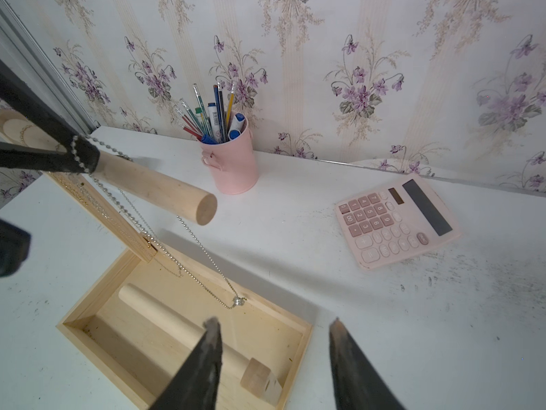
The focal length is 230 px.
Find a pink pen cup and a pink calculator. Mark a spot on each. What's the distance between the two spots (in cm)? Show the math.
Pink pen cup: pixel (229, 158), depth ~ 39.2 cm
Pink calculator: pixel (397, 222), depth ~ 35.7 cm
Difference in the image plane ~ 28.1 cm
Depth difference = 39.2 - 35.7 = 3.5 cm
Straight-line distance = sqrt(difference in the image plane**2 + depth difference**2) = sqrt(28.1**2 + 3.5**2) = 28.3 cm
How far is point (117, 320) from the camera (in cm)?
33.4
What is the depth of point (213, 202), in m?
0.128
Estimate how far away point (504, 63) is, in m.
0.317
